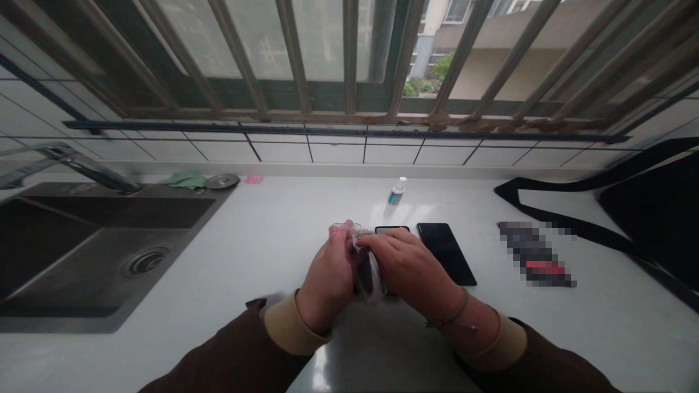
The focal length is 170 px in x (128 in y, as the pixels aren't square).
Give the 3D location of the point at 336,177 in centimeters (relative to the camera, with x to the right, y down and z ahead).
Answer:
(-5.2, -7.5, 50.1)

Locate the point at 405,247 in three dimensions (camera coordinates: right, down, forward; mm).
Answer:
(67, 88, 231)

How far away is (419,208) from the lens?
46.3 centimetres

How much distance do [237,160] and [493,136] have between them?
698mm

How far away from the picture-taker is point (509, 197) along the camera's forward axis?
499 mm

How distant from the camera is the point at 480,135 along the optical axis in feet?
1.433

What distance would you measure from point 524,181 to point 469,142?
252 mm

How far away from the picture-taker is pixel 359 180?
49.4 cm

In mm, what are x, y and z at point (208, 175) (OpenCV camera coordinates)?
(-431, -87, 515)

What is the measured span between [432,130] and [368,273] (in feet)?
1.451

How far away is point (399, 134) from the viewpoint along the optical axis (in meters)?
0.433

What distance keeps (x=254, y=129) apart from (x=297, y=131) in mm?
106

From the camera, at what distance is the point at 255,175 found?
52.3 cm

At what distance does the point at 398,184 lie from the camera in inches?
15.70

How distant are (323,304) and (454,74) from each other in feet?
1.815

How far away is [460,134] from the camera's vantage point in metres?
0.436

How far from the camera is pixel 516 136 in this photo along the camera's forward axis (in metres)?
0.440

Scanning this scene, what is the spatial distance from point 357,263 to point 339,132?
0.390m
